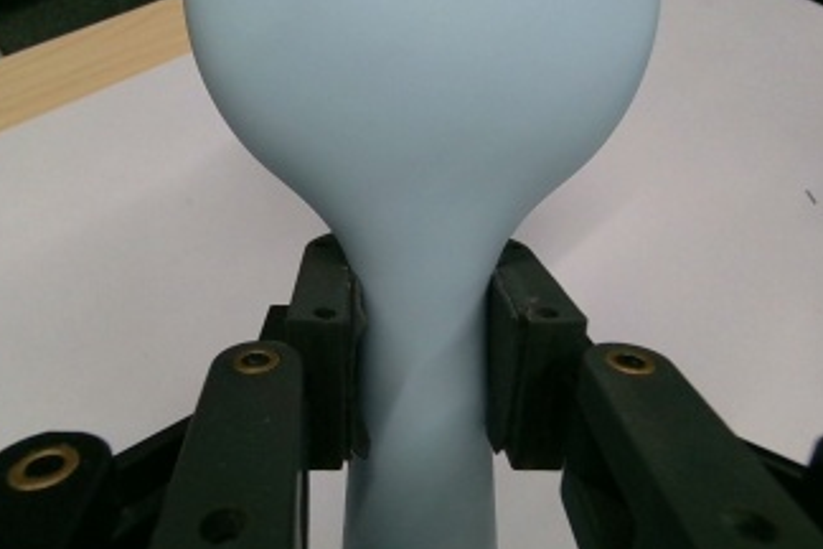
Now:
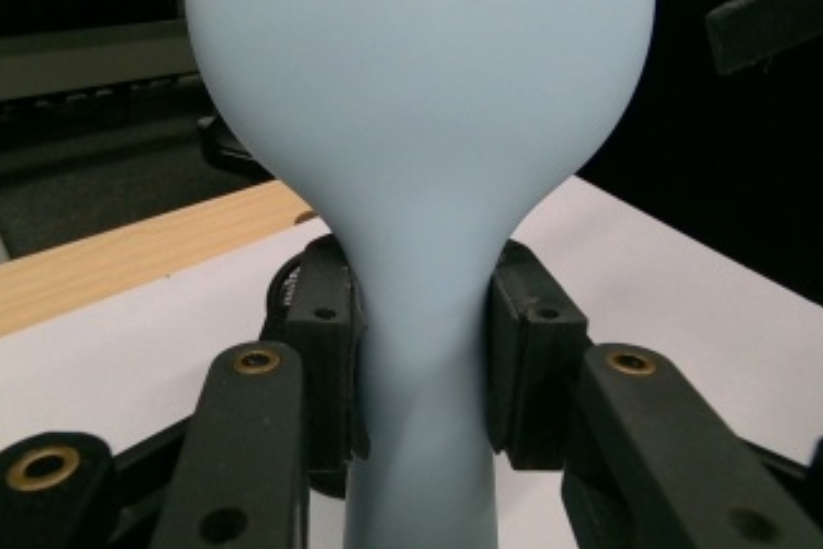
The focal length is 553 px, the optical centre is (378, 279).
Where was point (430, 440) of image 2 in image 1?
moved
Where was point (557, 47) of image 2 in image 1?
moved
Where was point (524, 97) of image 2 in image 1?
moved
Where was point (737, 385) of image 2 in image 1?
[816, 129]
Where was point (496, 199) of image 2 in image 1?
moved
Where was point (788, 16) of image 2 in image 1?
out of view
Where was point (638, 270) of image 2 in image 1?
[714, 19]
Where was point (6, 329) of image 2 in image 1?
[55, 106]
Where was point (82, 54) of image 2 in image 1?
out of view
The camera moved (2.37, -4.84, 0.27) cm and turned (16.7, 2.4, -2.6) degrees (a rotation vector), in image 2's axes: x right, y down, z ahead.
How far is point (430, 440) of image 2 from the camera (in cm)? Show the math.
In image 1: it moved, so can't triangulate
Estimated depth ≈ 8.5 cm
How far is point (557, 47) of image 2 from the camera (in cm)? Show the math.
In image 1: it moved, so can't triangulate
Estimated depth ≈ 6.9 cm
